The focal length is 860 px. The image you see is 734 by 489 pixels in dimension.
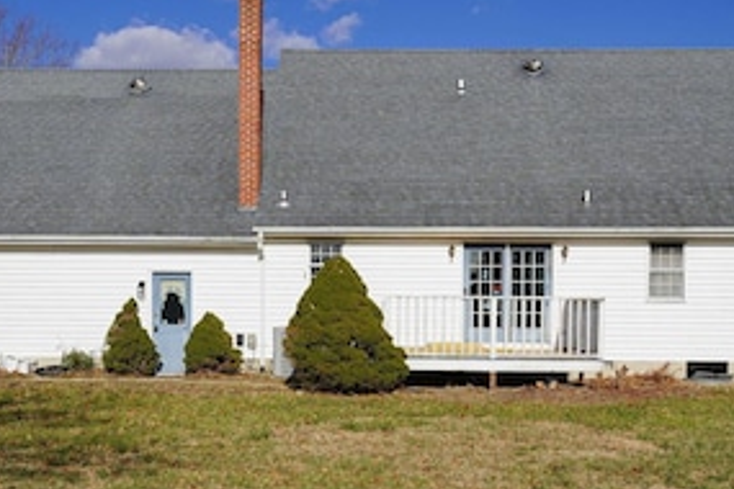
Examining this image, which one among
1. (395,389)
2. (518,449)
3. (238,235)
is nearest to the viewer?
(518,449)

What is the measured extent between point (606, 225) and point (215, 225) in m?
7.76

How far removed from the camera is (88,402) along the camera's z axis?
13.0 meters

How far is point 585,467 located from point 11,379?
1213 cm

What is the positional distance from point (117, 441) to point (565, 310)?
9117mm

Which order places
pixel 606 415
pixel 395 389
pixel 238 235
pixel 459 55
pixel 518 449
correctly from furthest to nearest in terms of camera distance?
pixel 459 55
pixel 238 235
pixel 395 389
pixel 606 415
pixel 518 449

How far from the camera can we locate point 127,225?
17.9 metres

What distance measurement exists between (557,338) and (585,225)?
224 cm

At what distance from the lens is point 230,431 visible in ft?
34.4

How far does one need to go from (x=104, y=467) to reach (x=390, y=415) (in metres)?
4.58

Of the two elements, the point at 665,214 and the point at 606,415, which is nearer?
the point at 606,415

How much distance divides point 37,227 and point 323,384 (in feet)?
24.7

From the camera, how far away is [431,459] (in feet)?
29.0

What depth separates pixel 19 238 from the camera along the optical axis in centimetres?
1780

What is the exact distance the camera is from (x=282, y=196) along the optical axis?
17.4m

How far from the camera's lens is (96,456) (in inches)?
350

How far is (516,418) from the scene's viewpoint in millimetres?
11797

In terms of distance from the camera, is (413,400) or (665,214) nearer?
(413,400)

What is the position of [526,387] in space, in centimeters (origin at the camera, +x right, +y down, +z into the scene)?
(287, 258, 1527)

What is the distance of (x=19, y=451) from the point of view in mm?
9116

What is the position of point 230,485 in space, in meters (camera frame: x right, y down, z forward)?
(-1.23, 2.17, 7.60)

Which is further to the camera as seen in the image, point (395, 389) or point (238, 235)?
point (238, 235)

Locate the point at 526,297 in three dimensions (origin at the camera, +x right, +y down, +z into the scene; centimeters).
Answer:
(288, 98, 1551)
